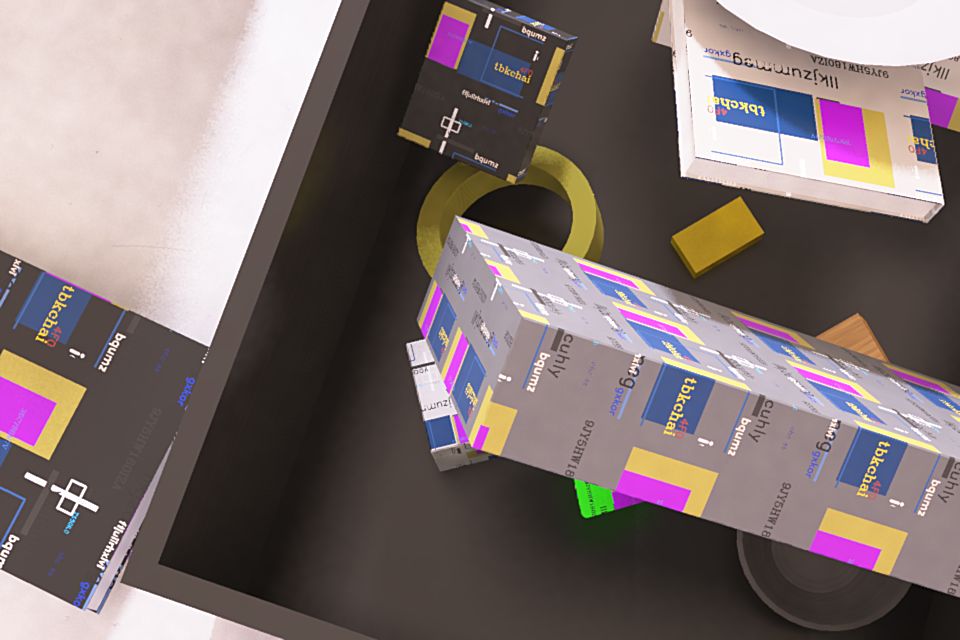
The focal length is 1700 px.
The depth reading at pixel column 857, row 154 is 831 mm.
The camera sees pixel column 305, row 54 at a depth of 1066 mm.
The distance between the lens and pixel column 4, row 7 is 1083 mm.
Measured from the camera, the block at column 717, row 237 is 1008 mm away.
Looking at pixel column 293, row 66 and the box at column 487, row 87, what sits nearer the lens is the box at column 487, row 87.
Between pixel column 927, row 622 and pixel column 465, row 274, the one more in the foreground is pixel column 465, row 274.
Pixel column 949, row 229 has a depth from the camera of 1016 mm.
